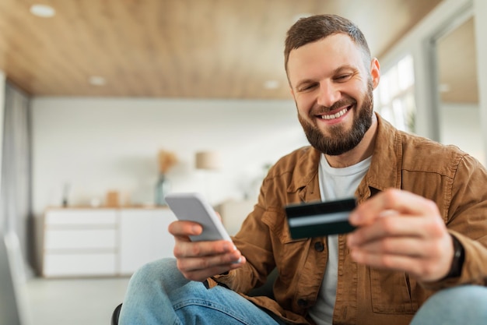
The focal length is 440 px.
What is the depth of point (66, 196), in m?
6.918
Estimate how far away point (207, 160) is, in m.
6.680
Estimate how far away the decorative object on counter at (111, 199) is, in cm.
671.5
